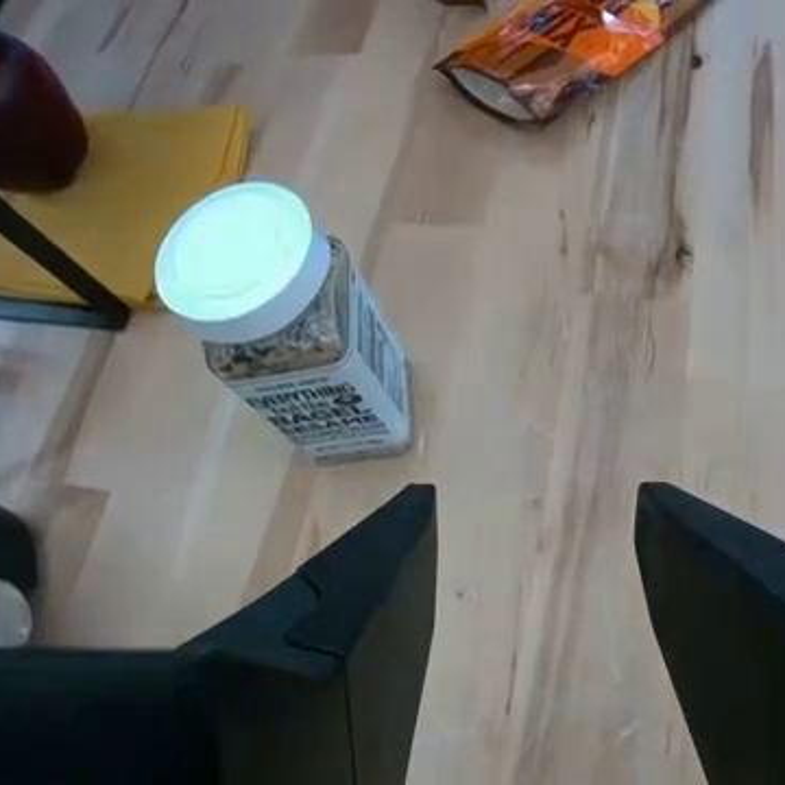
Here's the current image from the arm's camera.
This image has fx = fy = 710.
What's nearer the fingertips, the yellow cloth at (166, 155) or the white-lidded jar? white-lidded jar
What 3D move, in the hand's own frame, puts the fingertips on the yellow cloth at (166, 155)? left: 0.158 m, up: 0.050 m, forward: 0.281 m
